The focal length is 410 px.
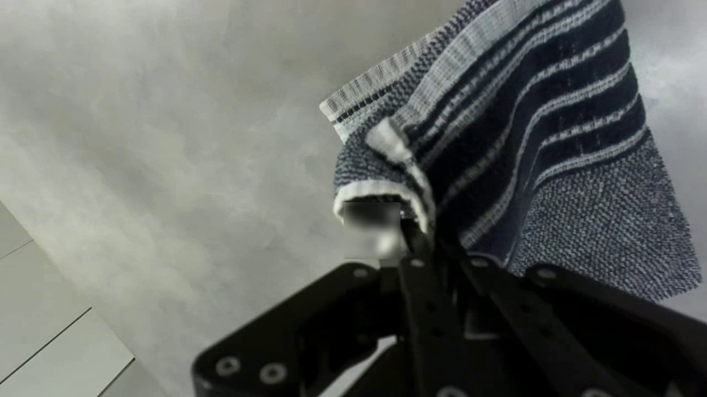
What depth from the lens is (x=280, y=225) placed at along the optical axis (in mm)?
403

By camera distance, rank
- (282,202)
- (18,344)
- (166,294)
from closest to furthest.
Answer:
1. (282,202)
2. (166,294)
3. (18,344)

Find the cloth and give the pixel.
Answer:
(596, 221)

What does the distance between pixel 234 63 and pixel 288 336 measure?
29.0cm

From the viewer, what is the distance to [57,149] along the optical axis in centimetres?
44.7

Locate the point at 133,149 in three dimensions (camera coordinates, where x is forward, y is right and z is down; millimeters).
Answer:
(411, -223, -53)

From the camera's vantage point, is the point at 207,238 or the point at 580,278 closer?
the point at 580,278

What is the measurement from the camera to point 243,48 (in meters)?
0.323

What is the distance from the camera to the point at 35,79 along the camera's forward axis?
15.98 inches

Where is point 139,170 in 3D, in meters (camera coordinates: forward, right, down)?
(0.422, -0.223, -0.033)

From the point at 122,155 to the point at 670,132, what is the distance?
472mm

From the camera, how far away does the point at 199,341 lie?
0.548 metres

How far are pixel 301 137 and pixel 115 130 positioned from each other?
0.204 m

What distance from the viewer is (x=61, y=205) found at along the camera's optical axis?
497mm

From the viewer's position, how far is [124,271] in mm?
522

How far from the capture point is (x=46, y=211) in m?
0.511

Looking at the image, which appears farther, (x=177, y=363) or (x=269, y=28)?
(x=177, y=363)

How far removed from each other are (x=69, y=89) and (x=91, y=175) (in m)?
0.097
